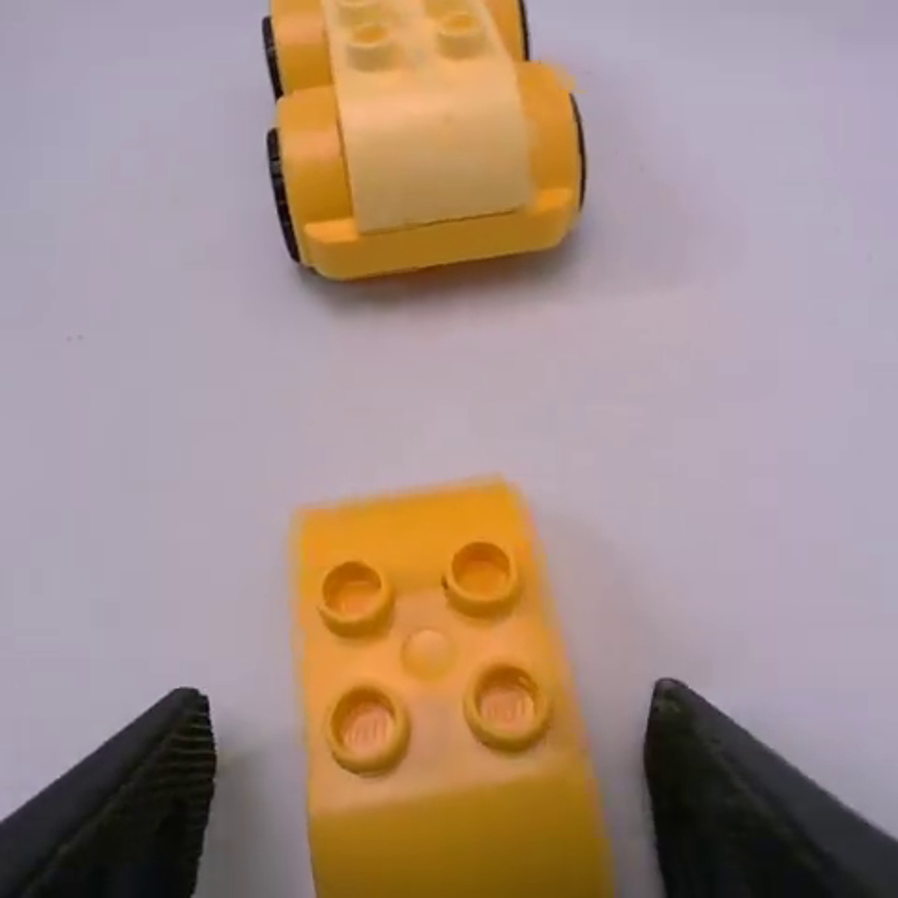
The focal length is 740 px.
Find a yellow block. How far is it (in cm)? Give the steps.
Position in the image: (449, 775)
Edge pixels: (305, 713), (571, 687)
Size in pixels = sqrt((571 - 305)^2 + (713 - 687)^2) = 267 px
Physical size: about 3.0 cm
Distance from the camera = focal length * physical size / size in pixels = 740 * 3.0 / 267 = 8.3 cm
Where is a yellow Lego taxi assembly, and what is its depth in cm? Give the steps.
Position in the image: (425, 148)
Edge pixels: (268, 140), (580, 130)
Size in pixels = sqrt((580 - 268)^2 + (140 - 130)^2) = 312 px
Physical size: about 5.9 cm
Distance from the camera = focal length * physical size / size in pixels = 740 * 5.9 / 312 = 14.0 cm
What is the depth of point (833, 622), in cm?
10.9
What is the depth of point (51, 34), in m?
0.231
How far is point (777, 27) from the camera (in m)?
0.205
